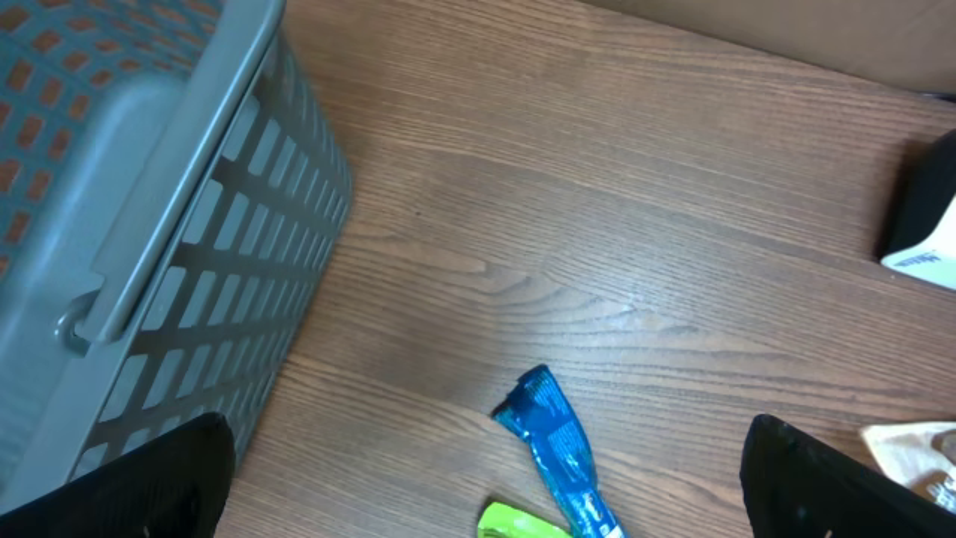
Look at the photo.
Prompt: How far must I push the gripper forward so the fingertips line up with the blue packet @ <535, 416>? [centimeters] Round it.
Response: 22

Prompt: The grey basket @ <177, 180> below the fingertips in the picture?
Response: no

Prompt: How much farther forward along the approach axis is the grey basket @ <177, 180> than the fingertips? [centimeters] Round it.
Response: 7

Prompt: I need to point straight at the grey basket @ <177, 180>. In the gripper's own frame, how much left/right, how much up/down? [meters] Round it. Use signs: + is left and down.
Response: (+0.09, -0.03)

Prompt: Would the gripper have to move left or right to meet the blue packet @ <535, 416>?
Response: right

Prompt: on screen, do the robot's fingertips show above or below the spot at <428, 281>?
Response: below

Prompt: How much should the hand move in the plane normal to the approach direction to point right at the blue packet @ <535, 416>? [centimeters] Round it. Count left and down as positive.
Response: (-4, +20)

